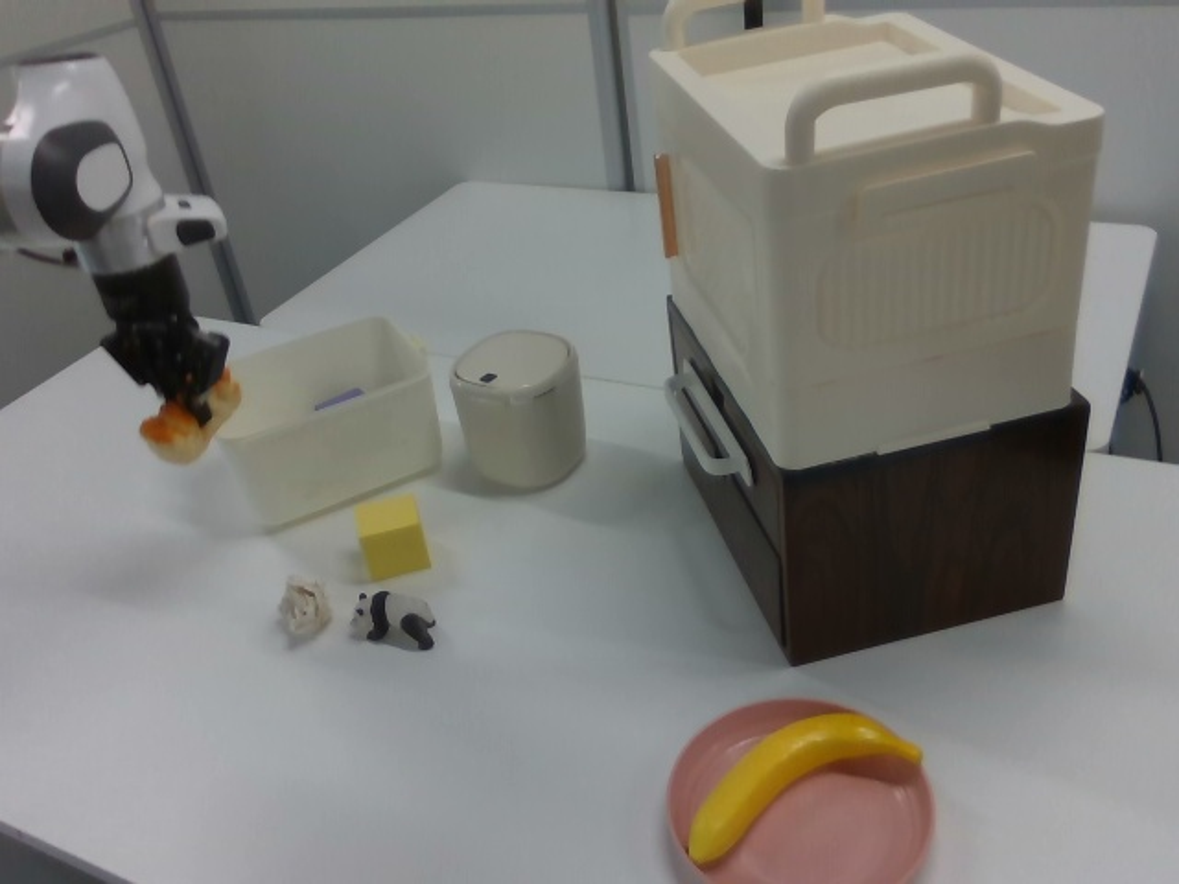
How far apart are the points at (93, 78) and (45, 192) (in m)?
0.123
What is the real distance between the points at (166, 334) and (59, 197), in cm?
20.9
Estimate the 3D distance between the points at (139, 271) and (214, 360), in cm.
10.2
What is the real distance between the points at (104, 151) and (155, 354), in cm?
23.1
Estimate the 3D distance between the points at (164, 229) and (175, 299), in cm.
7.0
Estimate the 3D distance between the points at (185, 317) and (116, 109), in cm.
19.4
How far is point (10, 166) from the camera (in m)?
0.838
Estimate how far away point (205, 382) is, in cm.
105.9
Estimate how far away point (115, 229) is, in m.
0.957
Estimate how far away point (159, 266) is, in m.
1.010
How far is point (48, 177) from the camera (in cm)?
84.3
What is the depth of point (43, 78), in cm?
88.2
